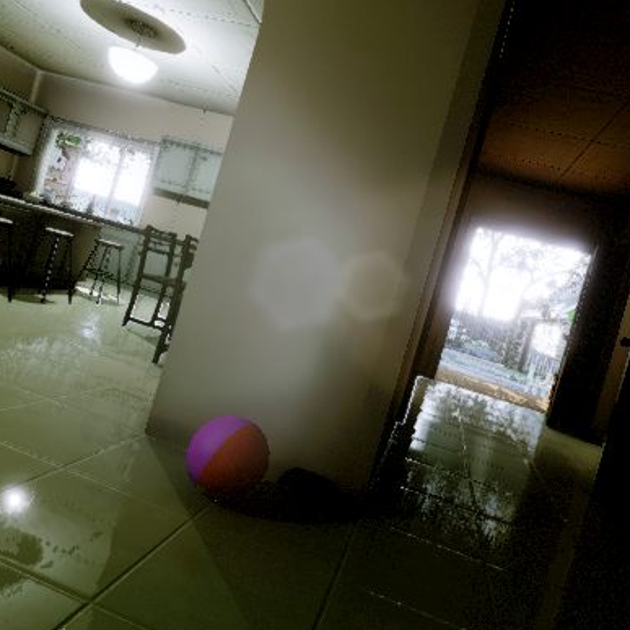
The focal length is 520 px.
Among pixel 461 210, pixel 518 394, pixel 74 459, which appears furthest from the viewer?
pixel 518 394

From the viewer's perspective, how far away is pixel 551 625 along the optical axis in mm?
1705

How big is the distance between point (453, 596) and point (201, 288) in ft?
4.97

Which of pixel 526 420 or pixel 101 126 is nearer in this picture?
pixel 526 420

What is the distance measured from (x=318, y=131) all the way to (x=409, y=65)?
1.51ft

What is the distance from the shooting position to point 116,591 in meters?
1.34

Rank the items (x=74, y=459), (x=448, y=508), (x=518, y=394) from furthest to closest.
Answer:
(x=518, y=394) → (x=448, y=508) → (x=74, y=459)

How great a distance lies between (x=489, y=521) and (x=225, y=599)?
1.49 meters

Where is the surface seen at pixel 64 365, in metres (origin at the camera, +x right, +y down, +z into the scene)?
(-1.41, 0.27, 3.06)

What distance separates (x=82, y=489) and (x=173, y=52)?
5.20 meters

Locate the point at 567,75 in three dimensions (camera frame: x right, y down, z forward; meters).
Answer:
(1.86, -1.76, 3.63)

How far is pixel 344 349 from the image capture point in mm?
2163

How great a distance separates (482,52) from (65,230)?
4.65 meters

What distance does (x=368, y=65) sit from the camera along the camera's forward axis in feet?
6.99

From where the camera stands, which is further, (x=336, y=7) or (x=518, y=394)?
(x=518, y=394)

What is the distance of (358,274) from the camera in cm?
215

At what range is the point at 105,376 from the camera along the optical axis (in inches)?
120

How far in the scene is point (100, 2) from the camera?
4832mm

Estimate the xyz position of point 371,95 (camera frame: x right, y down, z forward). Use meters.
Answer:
(0.24, -0.93, 2.13)

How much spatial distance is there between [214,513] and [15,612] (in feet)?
2.35

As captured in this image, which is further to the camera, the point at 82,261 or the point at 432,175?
the point at 82,261

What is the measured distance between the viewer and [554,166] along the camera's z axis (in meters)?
5.62

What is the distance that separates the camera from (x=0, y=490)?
1.64m
